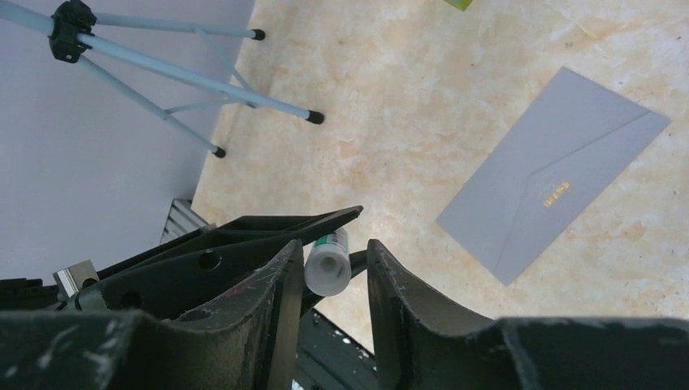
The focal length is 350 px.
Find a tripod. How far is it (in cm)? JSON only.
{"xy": [65, 28], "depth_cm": 36.4}
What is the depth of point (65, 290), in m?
0.13
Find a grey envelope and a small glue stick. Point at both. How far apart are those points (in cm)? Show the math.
Grey envelope: at (582, 132), depth ~ 36.2 cm
Small glue stick: at (328, 267), depth ~ 15.8 cm
Difference in the image plane ~ 27.3 cm
Depth difference = 36.2 - 15.8 = 20.4 cm
Total distance = sqrt(difference in the image plane**2 + depth difference**2) = sqrt(27.3**2 + 20.4**2) = 34.1 cm
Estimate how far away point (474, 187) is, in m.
0.42
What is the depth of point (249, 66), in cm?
66.3
